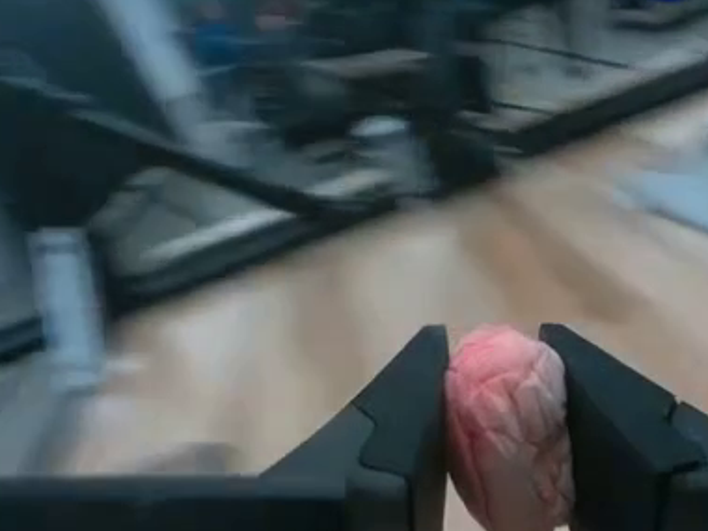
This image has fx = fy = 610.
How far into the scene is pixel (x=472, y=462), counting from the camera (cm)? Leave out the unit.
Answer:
8.1
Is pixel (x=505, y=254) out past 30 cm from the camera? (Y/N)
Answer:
Y
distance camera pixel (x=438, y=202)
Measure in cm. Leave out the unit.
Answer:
59.6
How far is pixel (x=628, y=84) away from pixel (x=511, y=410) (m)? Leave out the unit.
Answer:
0.684
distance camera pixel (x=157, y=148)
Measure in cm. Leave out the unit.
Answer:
56.8
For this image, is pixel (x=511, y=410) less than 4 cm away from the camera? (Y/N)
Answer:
N
